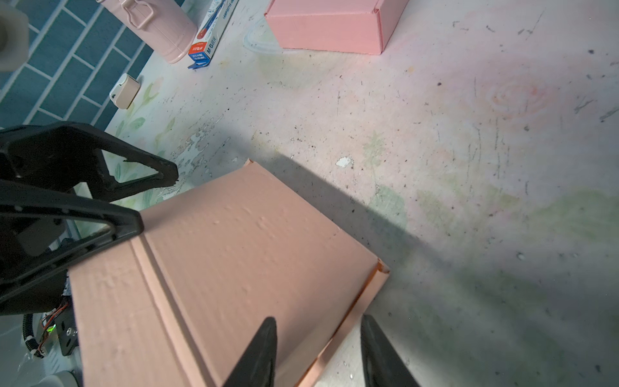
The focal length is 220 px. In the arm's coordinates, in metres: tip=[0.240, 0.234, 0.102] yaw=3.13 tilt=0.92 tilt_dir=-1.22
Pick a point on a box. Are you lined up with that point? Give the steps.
Box: at (347, 26)
Spot straight below the gripper: (328, 322)
Gap right in the picture: about 0.016 m
Gap up in the picture: about 0.250 m
Picture right, in the arm's axes = (cos(yaw), sin(yaw)) = (cos(3.13), sin(3.13)) = (-1.000, 0.012)
Picture up, in the arm's axes = (-sin(yaw), cos(yaw)) = (-0.012, -1.000)
Move = gap right * picture right + gap up * picture up = 0.016 * (-1.000, 0.012) + 0.250 * (-0.012, -1.000) = (-0.019, -0.250) m
New position = tip + move = (0.240, 0.234) + (-0.019, -0.250) = (0.221, -0.016) m
Distance to move = sqrt((-0.019)^2 + (-0.250)^2) = 0.251 m
Lined up (within 0.02 m)? 0.251 >= 0.02, so no
